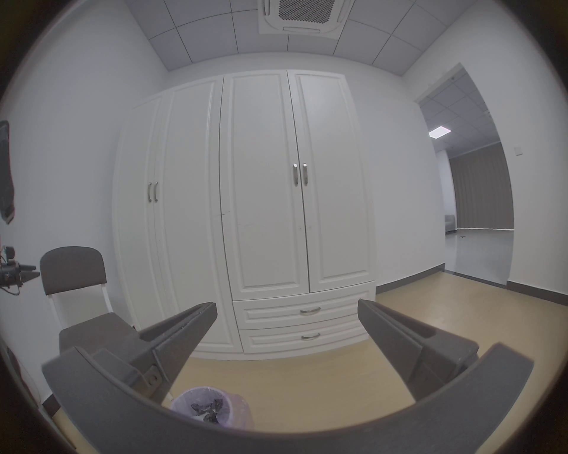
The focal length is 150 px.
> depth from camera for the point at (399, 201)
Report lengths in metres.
1.370 m.
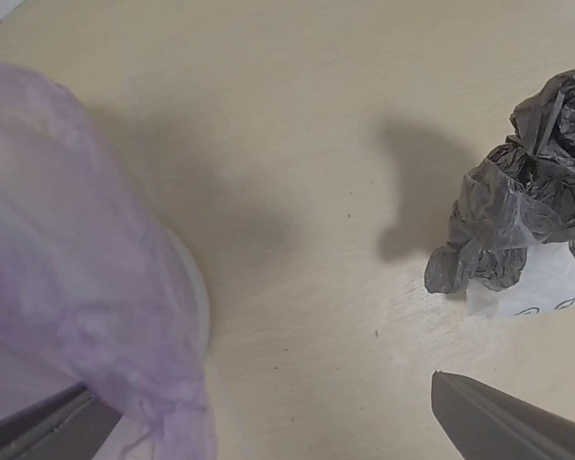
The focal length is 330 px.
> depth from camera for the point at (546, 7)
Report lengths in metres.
0.247 m.
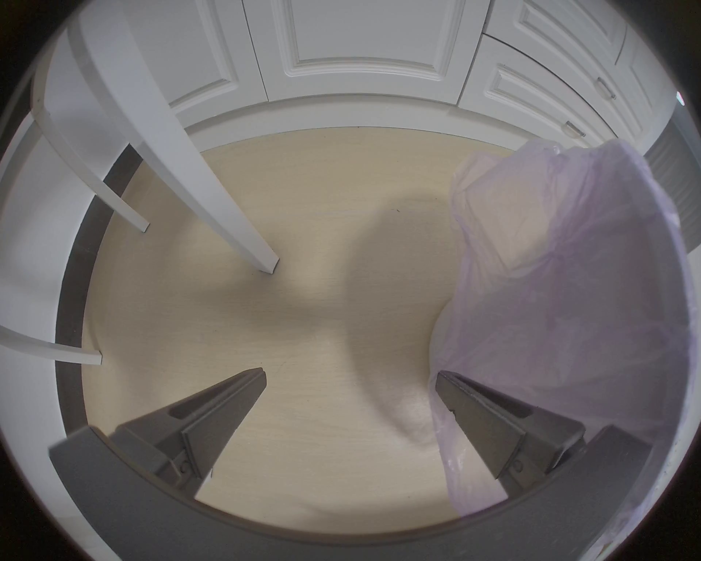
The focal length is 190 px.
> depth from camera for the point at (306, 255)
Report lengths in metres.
0.261 m.
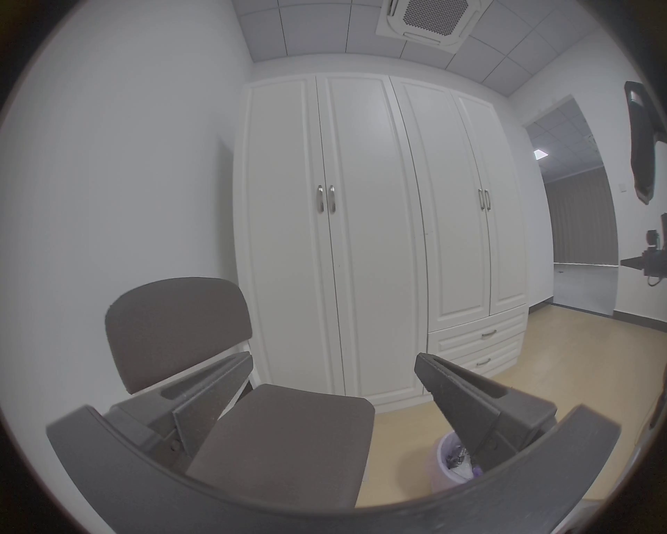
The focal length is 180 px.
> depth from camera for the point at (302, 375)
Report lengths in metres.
0.724 m.
